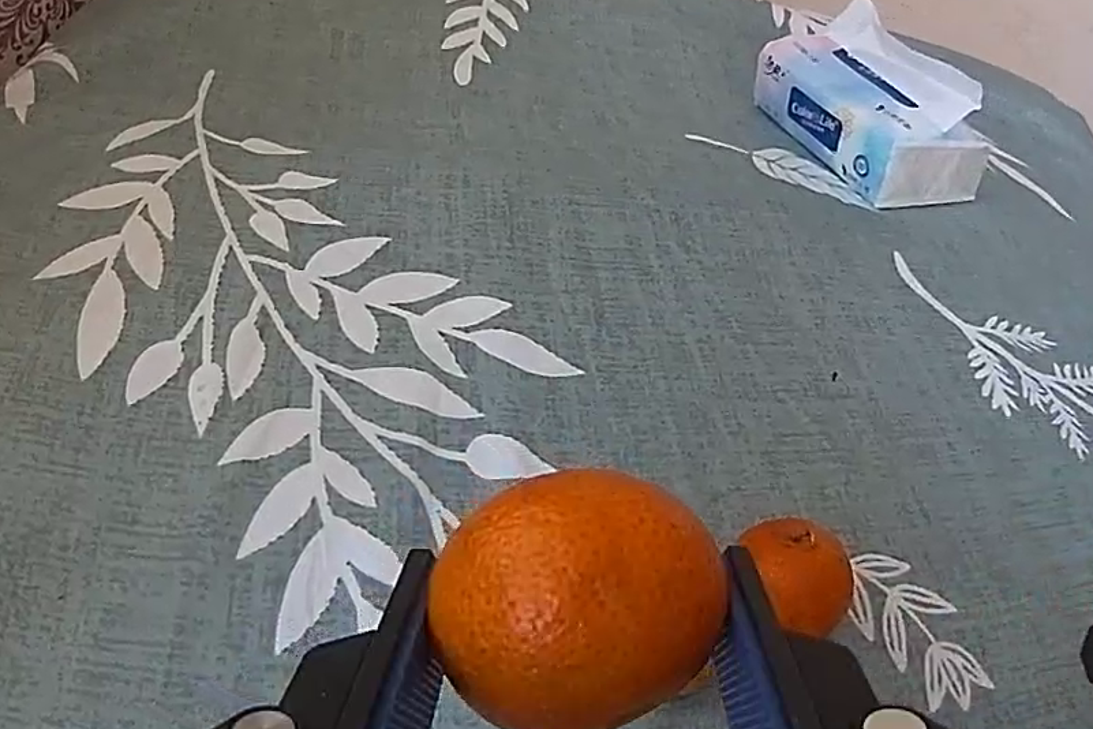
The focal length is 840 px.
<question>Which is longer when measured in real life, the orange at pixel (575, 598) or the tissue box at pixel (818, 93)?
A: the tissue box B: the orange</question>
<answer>A</answer>
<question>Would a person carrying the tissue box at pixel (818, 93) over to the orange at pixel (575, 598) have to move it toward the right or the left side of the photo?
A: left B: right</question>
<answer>A</answer>
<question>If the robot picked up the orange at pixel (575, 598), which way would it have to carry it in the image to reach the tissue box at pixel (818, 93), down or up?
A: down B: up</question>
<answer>B</answer>
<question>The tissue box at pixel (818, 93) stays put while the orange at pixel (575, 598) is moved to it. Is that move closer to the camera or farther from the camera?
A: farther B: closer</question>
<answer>A</answer>
